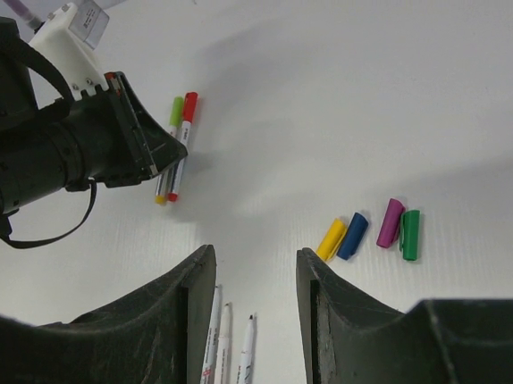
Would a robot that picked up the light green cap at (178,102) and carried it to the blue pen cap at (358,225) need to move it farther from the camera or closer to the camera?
closer
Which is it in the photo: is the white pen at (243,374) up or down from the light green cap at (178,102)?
down
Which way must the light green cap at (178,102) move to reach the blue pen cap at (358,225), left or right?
right
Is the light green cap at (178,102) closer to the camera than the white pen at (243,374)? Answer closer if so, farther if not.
farther
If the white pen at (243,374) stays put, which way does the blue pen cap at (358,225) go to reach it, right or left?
left
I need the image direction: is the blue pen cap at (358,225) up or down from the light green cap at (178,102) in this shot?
down
